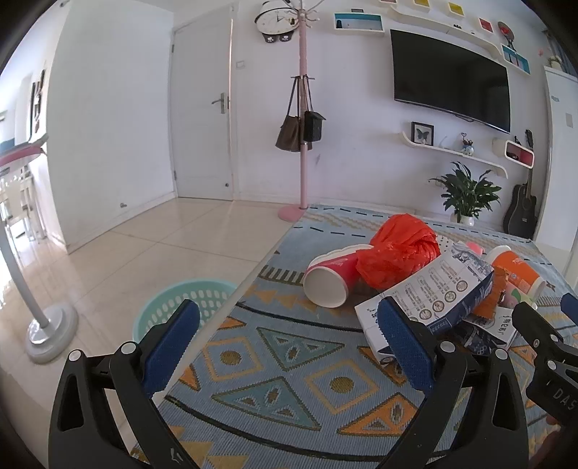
[INFO] point (x=452, y=161) distance from viewpoint: 130.9 cm
[INFO] camera depth of point (x=161, y=273): 95.8 cm
[INFO] depth at point (x=347, y=362): 17.6 cm
[INFO] spatial distance point (x=284, y=227) to point (x=347, y=362): 128.1 cm
[INFO] farther from lens, point (x=235, y=333) or point (x=284, y=227): point (x=284, y=227)
[INFO] distance from camera to point (x=104, y=205): 139.2 cm
